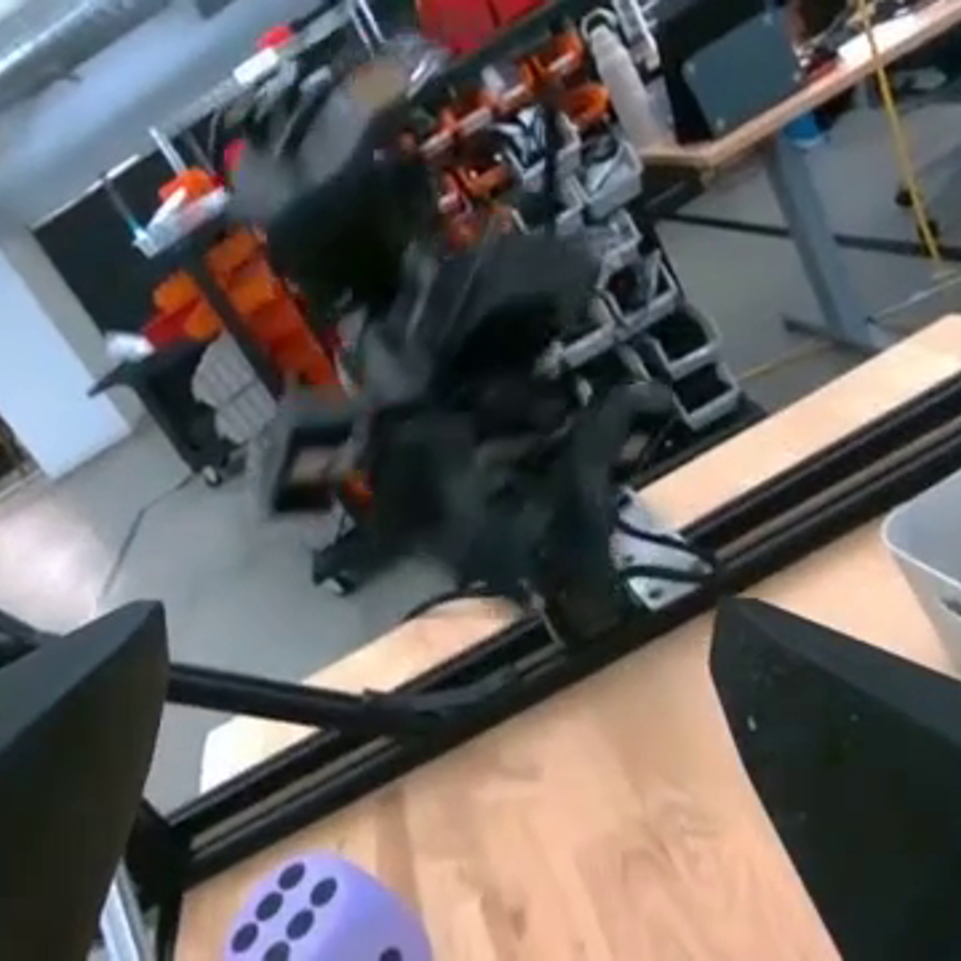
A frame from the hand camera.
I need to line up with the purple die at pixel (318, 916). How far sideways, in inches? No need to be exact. 1 inch left.
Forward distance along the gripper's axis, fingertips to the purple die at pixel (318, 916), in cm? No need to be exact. 22 centimeters.
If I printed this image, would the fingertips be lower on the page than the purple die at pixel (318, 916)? No.
